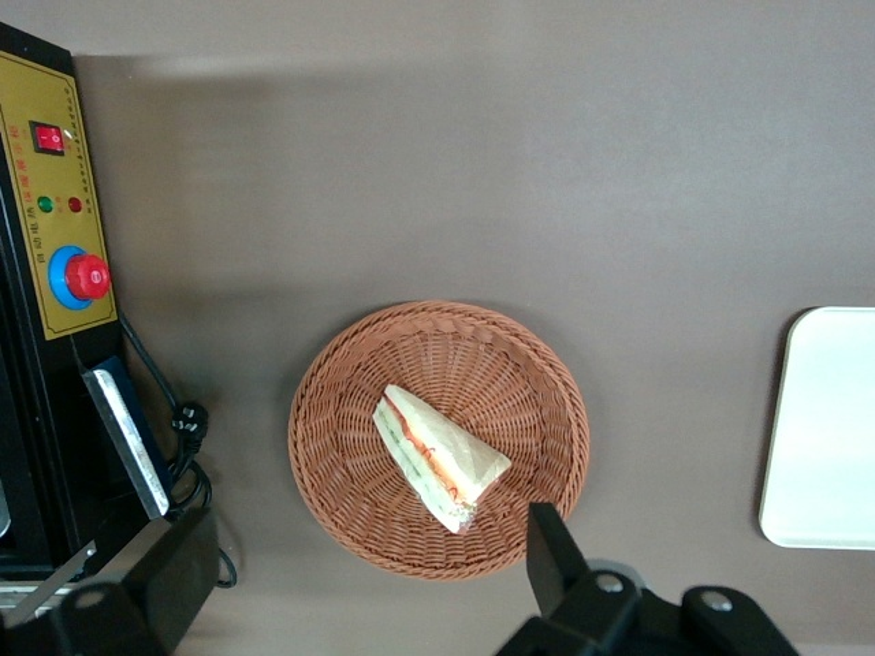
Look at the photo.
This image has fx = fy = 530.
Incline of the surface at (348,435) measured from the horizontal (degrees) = 3
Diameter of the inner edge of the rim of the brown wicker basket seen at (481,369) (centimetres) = 27.1
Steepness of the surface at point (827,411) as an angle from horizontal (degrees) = 1
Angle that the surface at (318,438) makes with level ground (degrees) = 63
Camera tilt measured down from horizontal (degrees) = 78
